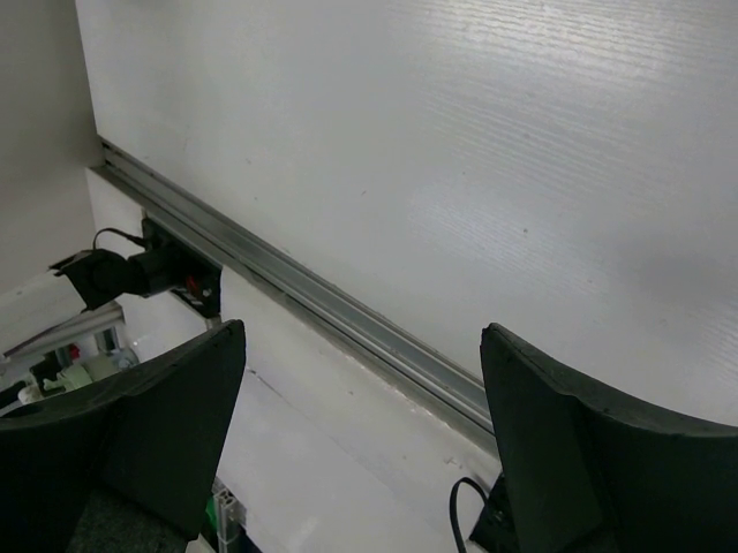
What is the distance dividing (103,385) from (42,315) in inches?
20.41

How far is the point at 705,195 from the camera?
23.9 centimetres

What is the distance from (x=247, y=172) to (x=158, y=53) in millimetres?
192

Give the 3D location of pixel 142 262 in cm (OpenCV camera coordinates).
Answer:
(-31.4, -1.5, 59.6)

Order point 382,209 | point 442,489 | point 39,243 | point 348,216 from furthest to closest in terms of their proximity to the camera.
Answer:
point 39,243 > point 442,489 > point 348,216 > point 382,209

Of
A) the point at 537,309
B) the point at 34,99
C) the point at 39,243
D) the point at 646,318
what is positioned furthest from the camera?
the point at 39,243

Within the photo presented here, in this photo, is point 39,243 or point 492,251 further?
point 39,243

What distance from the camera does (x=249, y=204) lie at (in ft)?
1.667

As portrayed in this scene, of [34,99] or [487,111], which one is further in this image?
[34,99]

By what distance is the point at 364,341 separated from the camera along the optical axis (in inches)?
18.28

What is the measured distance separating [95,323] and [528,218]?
0.914 m

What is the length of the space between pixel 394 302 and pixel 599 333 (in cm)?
17.5

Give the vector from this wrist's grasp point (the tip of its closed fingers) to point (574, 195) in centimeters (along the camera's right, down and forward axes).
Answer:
(12.8, -6.8, 13.2)

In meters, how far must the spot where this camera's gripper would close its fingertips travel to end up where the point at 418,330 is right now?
0.262

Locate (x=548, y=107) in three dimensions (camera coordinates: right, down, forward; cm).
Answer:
(10.3, -10.1, 27.5)

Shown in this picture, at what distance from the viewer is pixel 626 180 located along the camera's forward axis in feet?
0.853

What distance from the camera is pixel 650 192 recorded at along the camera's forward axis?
0.254 m

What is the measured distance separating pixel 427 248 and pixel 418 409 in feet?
0.531

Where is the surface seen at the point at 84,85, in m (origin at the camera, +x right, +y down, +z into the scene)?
(-0.470, -0.299, 0.714)

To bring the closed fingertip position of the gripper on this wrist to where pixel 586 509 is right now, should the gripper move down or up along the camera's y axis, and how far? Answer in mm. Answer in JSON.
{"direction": "down", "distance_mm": 19}

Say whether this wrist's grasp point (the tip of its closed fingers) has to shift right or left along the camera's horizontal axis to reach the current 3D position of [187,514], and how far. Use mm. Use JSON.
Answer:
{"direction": "left", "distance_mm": 39}

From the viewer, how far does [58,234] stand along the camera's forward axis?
78.7 cm

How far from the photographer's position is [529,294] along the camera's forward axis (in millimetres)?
323

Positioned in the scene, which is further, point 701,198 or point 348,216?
point 348,216

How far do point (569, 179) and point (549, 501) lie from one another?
23.4 centimetres

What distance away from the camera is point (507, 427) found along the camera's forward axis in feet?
0.383

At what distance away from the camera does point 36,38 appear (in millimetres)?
645
